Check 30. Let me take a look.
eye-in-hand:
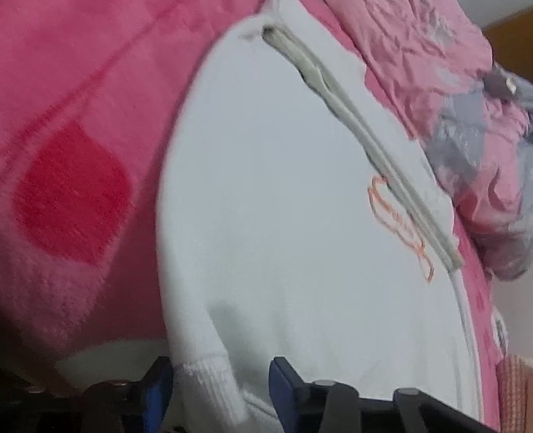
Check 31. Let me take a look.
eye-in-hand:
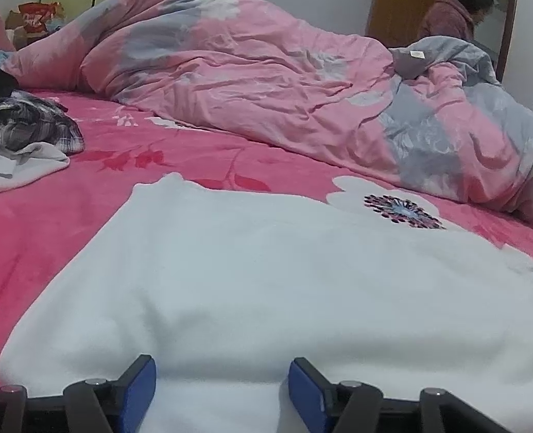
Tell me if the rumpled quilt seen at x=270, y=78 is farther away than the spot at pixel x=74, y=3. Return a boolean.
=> False
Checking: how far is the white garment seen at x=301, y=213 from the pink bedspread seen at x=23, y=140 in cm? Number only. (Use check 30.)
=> 15
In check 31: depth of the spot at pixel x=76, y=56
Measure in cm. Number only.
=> 87
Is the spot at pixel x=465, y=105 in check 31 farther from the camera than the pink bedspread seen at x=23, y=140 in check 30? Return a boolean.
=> True
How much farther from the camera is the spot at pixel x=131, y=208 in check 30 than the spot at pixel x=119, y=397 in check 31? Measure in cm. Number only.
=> 5
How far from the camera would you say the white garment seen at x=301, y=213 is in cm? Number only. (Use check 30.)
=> 23
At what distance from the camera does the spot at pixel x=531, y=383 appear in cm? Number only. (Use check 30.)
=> 59
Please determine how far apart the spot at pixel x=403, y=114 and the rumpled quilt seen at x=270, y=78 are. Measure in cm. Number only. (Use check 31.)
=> 29
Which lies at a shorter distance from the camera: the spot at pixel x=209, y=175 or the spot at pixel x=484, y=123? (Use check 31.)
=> spot at pixel x=209, y=175
